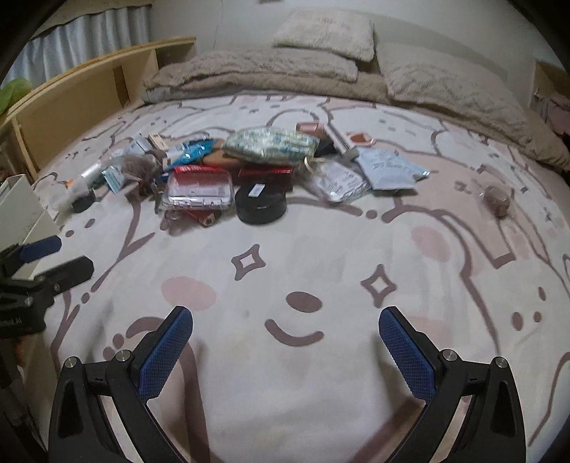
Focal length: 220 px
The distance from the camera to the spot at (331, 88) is 54.1 cm.
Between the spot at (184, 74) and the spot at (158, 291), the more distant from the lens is the spot at (184, 74).
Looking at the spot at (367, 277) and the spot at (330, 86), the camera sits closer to the spot at (367, 277).
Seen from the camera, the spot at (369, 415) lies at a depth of 9.1 cm.
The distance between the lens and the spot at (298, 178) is 23.7 cm.
